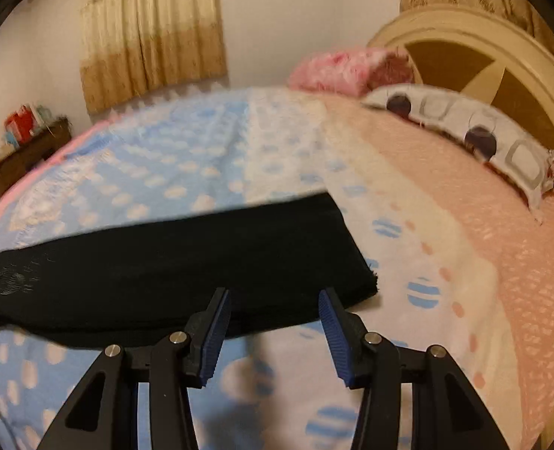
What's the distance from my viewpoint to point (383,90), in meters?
0.548 m
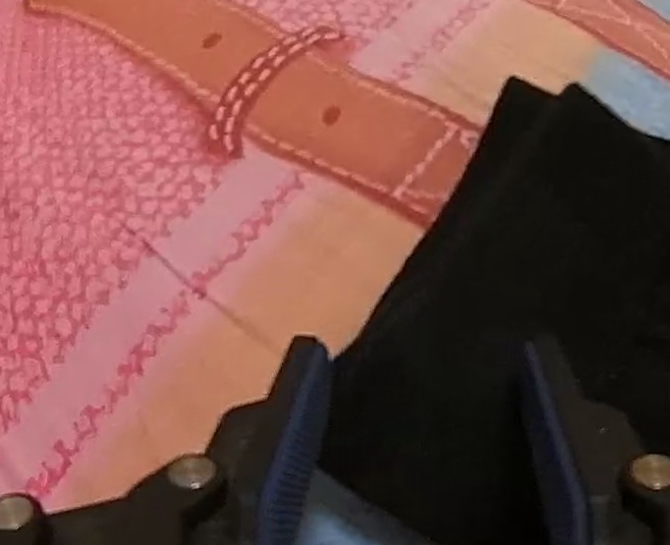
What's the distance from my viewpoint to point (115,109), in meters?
0.200 m
